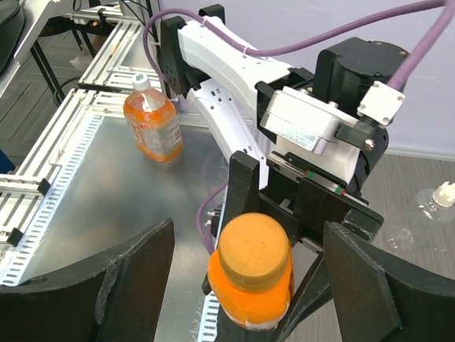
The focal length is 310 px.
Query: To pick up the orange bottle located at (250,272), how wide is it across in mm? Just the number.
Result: 54
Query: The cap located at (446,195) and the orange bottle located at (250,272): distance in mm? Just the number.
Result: 439
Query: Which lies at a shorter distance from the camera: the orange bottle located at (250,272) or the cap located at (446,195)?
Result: orange bottle
